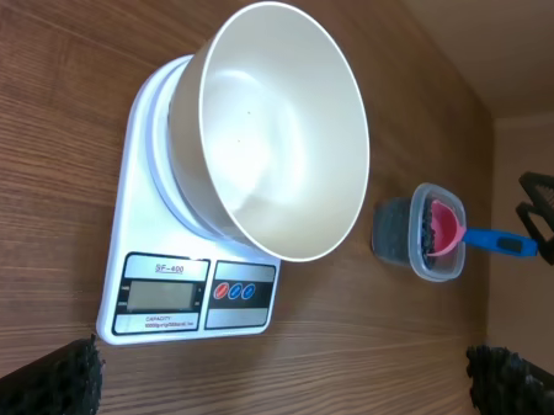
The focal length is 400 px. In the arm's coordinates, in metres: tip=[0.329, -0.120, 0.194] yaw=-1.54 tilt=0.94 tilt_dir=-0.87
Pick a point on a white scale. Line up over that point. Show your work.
White scale: pixel (191, 282)
Spot straight below the gripper: (35, 292)
Offset right in the picture ~ 0.097 m
Offset up in the picture ~ 0.002 m
Picture right, in the arm's axes = (cos(yaw), sin(yaw)) = (cos(-1.54), sin(-1.54)) = (0.031, -1.000)
Picture up, in the arm's axes = (-sin(yaw), cos(yaw)) = (1.000, 0.031)
Move = offset right * picture right + offset up * picture up = 0.097 * (0.031, -1.000) + 0.002 * (1.000, 0.031) = (0.005, -0.097) m
Target = tip + move = (0.329, -0.120) + (0.005, -0.097) = (0.334, -0.217) m
Distance to move = sqrt(0.005**2 + (-0.097)**2) = 0.097 m
Lined up already (within 0.02 m)? 0.097 >= 0.02, so no
